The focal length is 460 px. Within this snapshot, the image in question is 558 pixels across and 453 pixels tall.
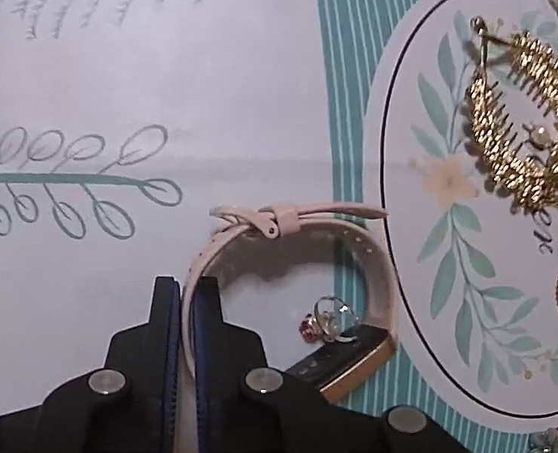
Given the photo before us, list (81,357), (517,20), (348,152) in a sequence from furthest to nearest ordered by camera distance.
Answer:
(517,20)
(348,152)
(81,357)

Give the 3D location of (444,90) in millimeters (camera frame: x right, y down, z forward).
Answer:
(66, -50, 166)

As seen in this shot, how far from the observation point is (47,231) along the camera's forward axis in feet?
0.441

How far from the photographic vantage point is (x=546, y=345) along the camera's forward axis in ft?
0.547

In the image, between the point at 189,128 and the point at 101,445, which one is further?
the point at 189,128

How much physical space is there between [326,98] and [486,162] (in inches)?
2.71

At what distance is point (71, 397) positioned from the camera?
0.071 m

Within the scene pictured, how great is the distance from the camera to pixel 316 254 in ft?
0.493

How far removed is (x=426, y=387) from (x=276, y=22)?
0.465 feet

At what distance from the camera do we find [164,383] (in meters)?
0.081

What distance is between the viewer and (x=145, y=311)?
139 mm

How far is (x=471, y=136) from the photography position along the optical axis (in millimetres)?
166

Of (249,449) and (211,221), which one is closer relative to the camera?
(249,449)

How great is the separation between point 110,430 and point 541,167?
17.9 centimetres

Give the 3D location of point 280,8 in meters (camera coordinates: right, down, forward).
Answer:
(0.003, -0.079, 0.156)

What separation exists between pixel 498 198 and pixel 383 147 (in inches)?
2.09

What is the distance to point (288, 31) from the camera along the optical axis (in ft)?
0.510

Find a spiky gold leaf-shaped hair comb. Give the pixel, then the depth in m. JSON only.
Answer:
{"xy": [526, 120], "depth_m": 0.173}
